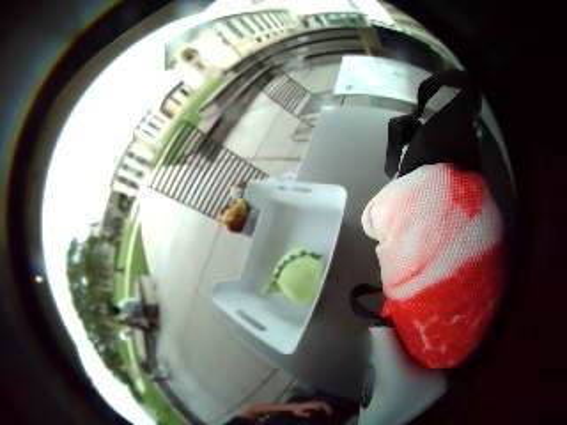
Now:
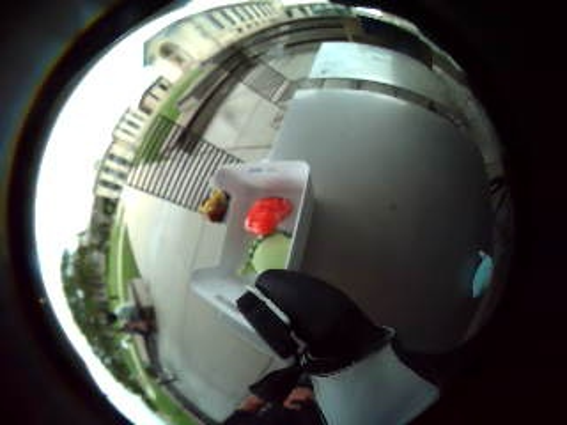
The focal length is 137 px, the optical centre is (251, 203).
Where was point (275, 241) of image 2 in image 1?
[303, 263]
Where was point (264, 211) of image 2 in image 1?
moved
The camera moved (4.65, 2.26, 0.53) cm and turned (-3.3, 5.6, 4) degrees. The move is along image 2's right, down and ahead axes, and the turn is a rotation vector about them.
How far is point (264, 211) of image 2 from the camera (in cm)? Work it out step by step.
In image 1: it moved, so can't triangulate
Depth by eye ≈ 33.6 cm
